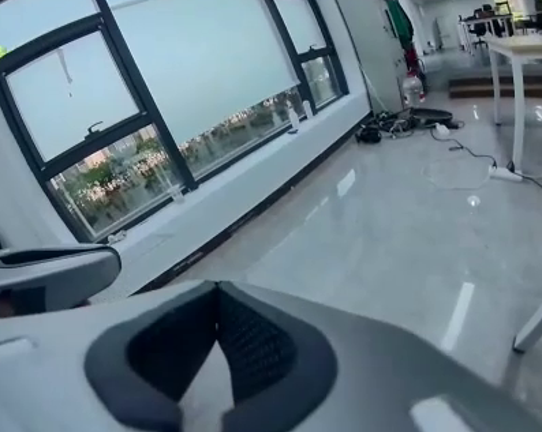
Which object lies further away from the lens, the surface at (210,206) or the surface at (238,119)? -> the surface at (238,119)
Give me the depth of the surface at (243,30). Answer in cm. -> 148 centimeters
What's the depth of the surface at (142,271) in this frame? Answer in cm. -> 117 centimeters
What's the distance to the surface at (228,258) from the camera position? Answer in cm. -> 138 centimeters
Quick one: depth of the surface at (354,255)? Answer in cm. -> 110 centimeters
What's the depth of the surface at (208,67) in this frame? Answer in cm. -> 138 centimeters
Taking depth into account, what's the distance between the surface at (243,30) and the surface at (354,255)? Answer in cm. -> 208 centimeters
